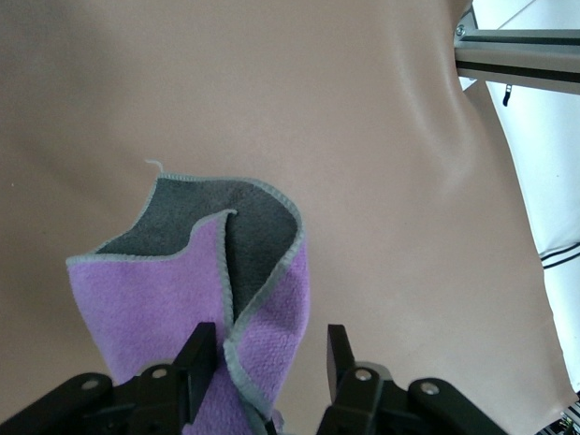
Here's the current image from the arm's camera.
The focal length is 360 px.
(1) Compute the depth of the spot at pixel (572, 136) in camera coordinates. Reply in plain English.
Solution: It's about 57.1 centimetres away.
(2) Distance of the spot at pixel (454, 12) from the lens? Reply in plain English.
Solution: Depth: 40.0 centimetres.
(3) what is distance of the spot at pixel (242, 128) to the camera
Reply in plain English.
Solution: The camera is 38.0 centimetres from the spot at pixel (242, 128).
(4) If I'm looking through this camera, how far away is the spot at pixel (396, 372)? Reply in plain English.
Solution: It's 67.5 centimetres away.
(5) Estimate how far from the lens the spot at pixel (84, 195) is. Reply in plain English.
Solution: Approximately 35.5 centimetres.
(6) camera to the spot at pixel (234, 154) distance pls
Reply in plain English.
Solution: 38.9 centimetres or so.
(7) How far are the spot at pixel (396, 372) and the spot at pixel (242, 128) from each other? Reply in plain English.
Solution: My estimate is 54.5 centimetres.
